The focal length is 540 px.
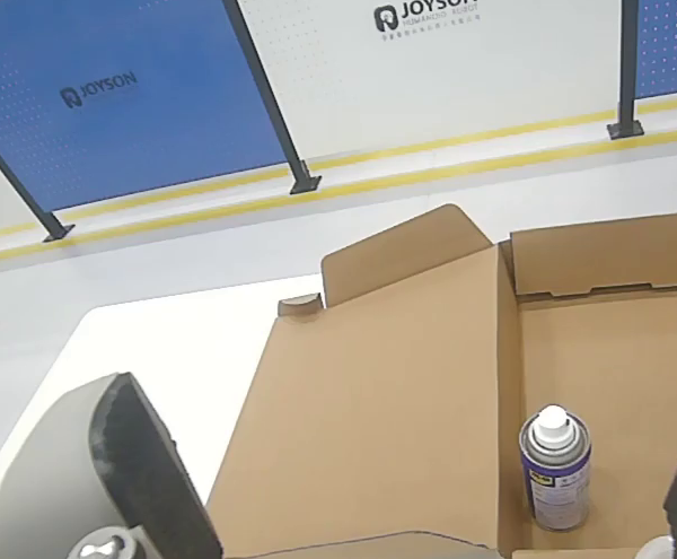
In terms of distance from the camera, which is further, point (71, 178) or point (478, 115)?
point (71, 178)

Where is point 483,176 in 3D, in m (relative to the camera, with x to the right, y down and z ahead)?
(0.598, -0.424, 2.273)

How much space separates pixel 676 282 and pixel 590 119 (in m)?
2.152

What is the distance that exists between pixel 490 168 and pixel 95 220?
2113 millimetres

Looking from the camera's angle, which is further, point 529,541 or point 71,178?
point 71,178

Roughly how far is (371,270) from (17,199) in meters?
3.184

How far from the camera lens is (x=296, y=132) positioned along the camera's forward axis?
105.14 inches

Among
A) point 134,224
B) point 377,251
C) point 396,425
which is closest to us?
point 396,425

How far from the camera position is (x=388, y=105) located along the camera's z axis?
2.505 metres

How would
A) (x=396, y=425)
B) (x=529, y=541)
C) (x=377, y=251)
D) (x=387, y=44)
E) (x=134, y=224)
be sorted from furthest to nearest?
(x=134, y=224), (x=387, y=44), (x=377, y=251), (x=396, y=425), (x=529, y=541)

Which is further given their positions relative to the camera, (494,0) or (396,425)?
(494,0)

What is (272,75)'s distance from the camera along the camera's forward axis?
252.1 cm

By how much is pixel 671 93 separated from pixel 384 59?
120.3cm

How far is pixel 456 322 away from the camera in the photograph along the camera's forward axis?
465 mm

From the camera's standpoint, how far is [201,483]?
1.612ft

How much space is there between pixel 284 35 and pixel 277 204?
2.221ft

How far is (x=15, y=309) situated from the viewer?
2615 millimetres

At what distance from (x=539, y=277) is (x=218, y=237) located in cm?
217.3

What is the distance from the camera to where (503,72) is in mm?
2315

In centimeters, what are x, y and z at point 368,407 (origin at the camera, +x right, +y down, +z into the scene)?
(2.5, 10.8, 45.4)

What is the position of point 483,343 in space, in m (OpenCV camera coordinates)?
(0.117, 0.051, 0.427)

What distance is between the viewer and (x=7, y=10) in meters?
2.551

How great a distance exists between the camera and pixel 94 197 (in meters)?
3.113
